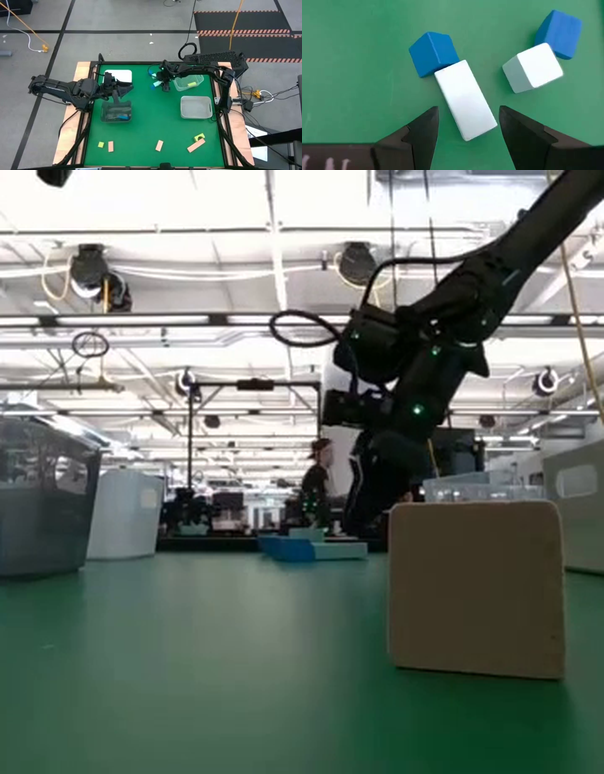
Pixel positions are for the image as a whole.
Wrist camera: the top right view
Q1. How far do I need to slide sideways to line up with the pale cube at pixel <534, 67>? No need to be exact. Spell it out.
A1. five centimetres to the right

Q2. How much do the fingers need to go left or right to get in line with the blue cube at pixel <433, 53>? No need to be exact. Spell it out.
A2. three centimetres to the left

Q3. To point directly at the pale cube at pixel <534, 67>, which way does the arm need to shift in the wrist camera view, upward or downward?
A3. up

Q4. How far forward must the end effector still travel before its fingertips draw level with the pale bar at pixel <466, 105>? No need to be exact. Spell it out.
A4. one centimetre

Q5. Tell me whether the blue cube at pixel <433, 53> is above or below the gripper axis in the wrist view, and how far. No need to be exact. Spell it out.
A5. four centimetres up

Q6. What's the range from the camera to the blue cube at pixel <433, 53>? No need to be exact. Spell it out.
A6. twelve centimetres

